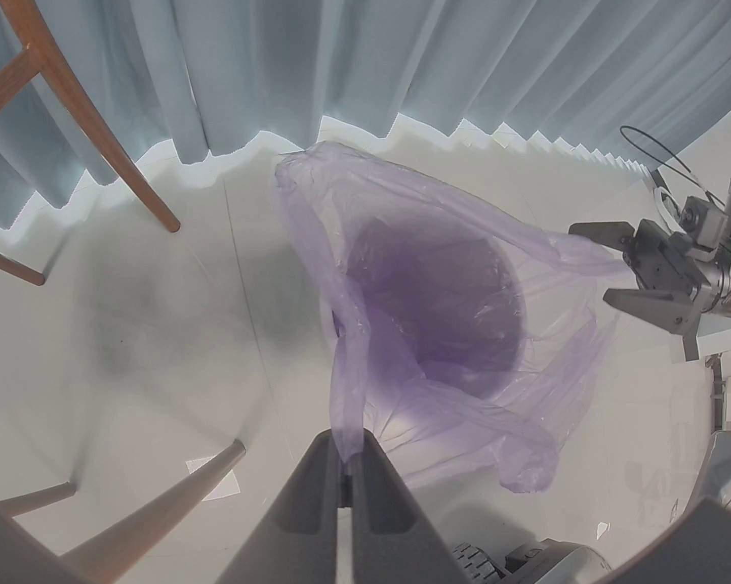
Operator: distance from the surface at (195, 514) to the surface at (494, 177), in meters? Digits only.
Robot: 1.049
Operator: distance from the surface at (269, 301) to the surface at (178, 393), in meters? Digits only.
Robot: 0.225
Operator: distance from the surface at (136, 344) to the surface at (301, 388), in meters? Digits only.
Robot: 0.307
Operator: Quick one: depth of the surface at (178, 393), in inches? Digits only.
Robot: 14.0
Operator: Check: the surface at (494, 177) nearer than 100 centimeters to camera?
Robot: Yes
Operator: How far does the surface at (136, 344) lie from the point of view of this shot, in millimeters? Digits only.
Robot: 351
